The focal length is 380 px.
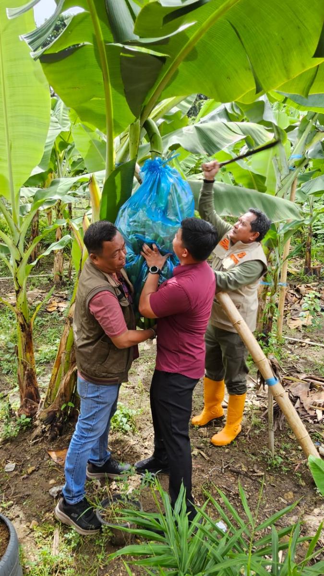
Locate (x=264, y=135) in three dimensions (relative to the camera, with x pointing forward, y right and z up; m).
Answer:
(2.95, 0.79, 1.18)

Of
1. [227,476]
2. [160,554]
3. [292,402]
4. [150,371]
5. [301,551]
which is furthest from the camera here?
[150,371]

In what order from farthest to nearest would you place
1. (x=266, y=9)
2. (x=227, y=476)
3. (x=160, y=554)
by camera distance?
(x=227, y=476), (x=266, y=9), (x=160, y=554)

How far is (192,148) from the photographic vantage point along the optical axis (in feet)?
7.60

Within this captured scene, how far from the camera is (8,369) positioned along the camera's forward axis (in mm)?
3486

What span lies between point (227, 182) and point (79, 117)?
275cm

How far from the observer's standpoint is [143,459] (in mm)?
2508

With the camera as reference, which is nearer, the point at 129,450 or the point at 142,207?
the point at 142,207

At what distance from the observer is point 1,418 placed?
2744mm

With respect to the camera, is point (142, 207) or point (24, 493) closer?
point (142, 207)

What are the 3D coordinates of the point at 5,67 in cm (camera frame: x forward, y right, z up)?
(210, -86, 121)

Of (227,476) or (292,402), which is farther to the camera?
(292,402)

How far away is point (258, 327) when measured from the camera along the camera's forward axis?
13.7ft

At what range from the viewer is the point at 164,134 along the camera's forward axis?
10.1 feet

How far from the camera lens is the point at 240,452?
8.76 feet

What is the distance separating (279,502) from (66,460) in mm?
1309

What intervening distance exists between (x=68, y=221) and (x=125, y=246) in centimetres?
104

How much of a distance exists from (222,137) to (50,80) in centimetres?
111

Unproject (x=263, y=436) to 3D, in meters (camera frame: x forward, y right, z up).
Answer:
(2.85, 0.76, -1.11)

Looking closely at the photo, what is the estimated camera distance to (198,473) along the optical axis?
2.44 metres

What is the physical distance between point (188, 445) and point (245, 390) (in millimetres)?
875

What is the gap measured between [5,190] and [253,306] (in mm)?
1776

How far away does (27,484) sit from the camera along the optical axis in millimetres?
2236
